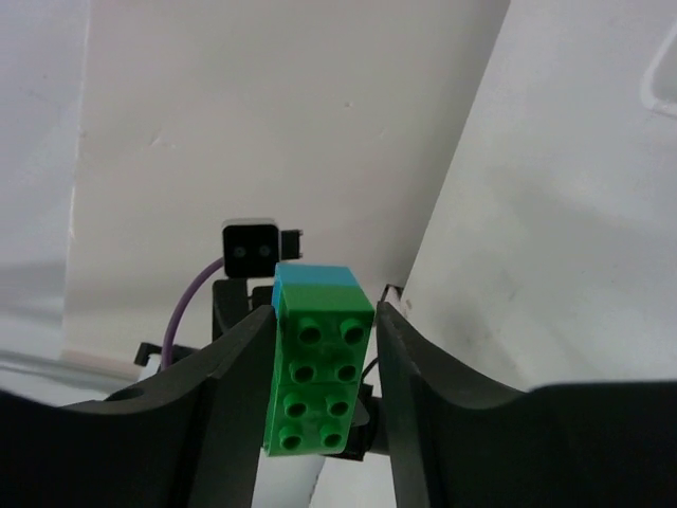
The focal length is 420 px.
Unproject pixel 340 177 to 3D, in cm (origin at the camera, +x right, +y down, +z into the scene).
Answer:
(-0.1, -13.0, 68.3)

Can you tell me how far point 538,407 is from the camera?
3.2cm

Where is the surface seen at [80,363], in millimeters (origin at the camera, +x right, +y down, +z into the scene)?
(-473, 194, 754)

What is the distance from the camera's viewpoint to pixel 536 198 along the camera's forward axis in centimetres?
37.7

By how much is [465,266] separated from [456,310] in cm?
5.2

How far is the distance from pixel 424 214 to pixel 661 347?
1.680 feet

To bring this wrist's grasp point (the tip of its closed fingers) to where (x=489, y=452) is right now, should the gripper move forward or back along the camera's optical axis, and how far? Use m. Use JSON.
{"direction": "back", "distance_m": 0.109}

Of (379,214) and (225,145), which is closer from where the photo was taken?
(225,145)

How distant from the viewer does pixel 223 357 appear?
0.095m

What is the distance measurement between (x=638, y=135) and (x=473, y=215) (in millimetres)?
225

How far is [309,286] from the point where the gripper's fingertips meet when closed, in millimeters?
12

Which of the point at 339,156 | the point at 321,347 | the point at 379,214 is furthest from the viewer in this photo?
the point at 379,214

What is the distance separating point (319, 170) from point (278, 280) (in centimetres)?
53.4

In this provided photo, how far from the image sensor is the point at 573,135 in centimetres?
34.6

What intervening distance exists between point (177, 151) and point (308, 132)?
203 mm

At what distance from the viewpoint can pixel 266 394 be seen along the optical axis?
11.9 cm

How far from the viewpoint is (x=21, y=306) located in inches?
29.81

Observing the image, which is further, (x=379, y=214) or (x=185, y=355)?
(x=379, y=214)

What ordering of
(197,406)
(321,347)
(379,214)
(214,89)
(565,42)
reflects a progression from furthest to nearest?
(379,214)
(214,89)
(565,42)
(321,347)
(197,406)

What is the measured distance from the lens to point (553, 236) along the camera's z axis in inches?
13.39

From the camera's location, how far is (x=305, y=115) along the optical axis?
2.102 ft

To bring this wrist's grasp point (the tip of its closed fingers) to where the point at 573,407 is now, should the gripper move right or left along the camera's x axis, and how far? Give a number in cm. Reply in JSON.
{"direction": "right", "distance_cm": 2.3}

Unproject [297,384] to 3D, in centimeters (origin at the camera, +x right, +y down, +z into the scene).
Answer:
(-1.5, 4.5, 14.6)

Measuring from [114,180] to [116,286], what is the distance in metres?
0.183

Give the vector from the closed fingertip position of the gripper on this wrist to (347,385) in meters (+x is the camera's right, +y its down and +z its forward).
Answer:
(0.008, 0.027, 0.002)

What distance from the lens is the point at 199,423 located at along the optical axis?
0.066m

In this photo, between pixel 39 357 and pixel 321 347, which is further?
pixel 39 357
